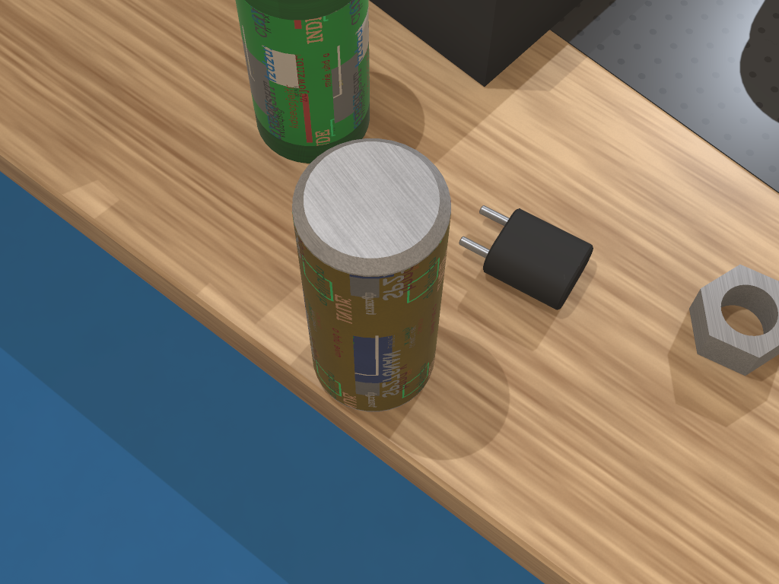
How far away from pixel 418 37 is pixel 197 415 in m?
0.726

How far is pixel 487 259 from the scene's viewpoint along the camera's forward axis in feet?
1.606

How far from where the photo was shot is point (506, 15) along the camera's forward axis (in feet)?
1.683

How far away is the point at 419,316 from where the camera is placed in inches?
15.76

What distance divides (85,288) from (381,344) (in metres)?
0.929

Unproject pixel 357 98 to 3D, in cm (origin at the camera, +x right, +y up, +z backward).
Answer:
(-1.5, 8.8, -50.3)

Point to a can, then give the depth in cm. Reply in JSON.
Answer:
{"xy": [372, 268], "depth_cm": 35.7}

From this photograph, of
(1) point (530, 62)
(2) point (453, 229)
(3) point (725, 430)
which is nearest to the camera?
(3) point (725, 430)

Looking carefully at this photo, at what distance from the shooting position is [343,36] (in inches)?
17.98

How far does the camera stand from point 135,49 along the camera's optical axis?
56.0 cm

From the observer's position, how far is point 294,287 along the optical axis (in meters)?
0.501

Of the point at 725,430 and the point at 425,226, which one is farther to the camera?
the point at 725,430

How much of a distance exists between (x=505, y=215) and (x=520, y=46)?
93 mm

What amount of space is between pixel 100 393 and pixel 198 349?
0.115 meters

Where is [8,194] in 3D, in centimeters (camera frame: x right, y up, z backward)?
(-45.5, 11.7, -132.6)

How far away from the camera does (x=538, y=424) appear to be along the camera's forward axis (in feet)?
1.550

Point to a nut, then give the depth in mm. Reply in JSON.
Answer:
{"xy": [725, 338], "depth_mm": 469}

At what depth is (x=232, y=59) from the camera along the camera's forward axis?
55.8cm

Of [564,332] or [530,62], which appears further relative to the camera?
[530,62]
